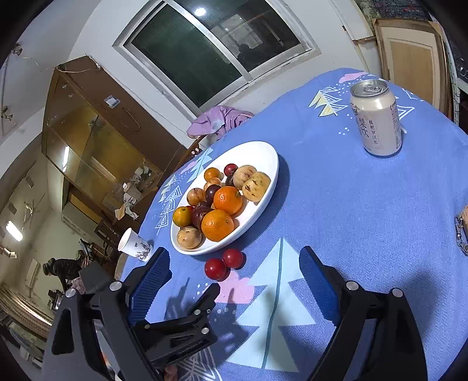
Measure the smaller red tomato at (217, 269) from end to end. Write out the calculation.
Actual span ≈ 3.2 cm
Endpoints: (204, 265), (226, 273)
Span in the image = √((226 - 204)² + (273 - 265)²) = 23 px
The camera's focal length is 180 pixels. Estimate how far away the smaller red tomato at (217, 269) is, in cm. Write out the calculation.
Distance from the camera = focal length × actual span / span in the image = 180 × 3.2 / 23 = 25.0 cm
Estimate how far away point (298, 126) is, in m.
0.35
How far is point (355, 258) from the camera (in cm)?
14.3
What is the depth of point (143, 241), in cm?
44.0
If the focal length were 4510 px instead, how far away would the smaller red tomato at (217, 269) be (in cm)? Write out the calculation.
Distance from the camera = focal length × actual span / span in the image = 4510 × 3.2 / 23 = 627.5 cm
